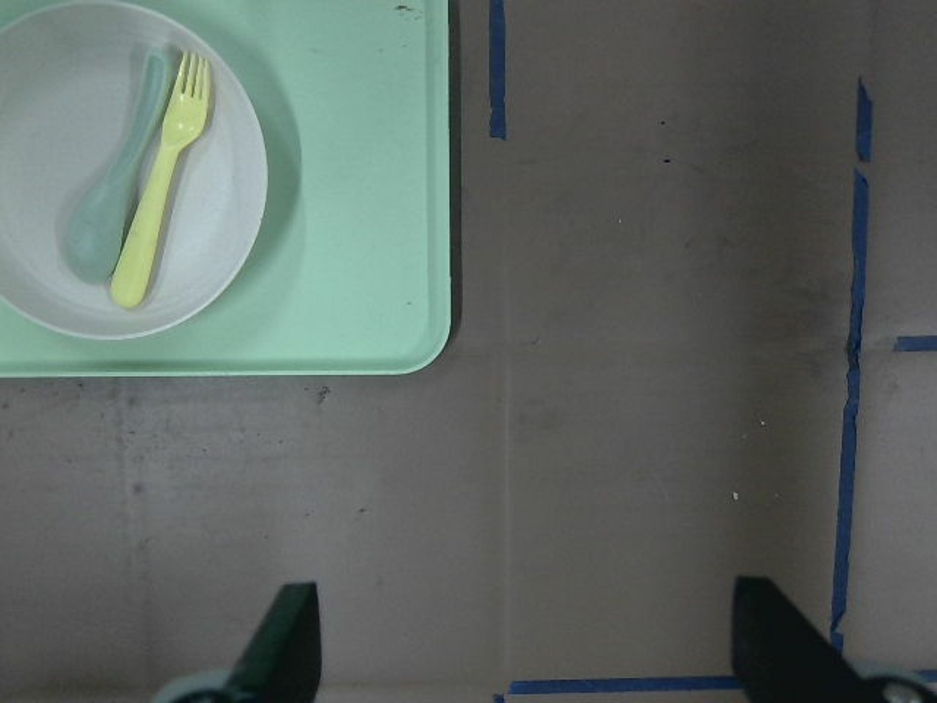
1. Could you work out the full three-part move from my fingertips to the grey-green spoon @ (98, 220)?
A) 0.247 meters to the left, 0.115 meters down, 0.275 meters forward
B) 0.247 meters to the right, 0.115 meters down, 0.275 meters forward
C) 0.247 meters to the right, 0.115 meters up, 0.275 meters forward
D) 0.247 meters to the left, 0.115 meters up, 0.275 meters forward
D
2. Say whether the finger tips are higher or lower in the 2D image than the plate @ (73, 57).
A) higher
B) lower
B
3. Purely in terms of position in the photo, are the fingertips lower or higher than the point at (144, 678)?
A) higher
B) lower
A
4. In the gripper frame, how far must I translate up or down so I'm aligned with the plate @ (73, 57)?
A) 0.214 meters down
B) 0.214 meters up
B
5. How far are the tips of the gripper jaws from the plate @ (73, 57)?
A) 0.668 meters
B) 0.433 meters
B
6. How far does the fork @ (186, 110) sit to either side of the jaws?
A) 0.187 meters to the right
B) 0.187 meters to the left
B
